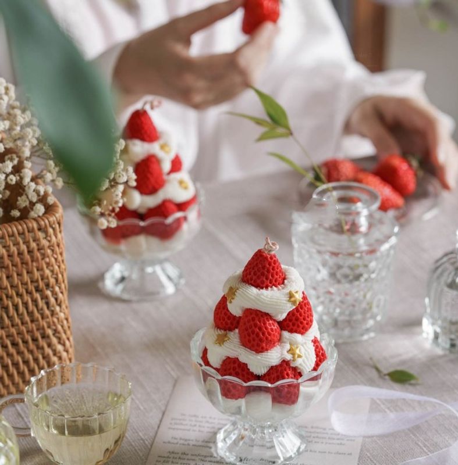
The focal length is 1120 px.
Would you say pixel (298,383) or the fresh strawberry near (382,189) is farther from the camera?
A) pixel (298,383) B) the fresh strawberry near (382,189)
B
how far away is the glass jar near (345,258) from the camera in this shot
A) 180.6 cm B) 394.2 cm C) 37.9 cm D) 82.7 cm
D
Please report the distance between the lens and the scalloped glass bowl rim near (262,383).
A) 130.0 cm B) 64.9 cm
B
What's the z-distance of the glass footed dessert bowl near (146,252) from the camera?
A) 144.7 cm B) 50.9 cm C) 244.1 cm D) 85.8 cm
D
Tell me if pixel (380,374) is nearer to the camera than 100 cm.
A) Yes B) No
A
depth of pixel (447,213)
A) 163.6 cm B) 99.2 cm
B
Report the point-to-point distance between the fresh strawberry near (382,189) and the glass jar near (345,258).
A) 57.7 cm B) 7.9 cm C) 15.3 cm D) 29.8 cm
C
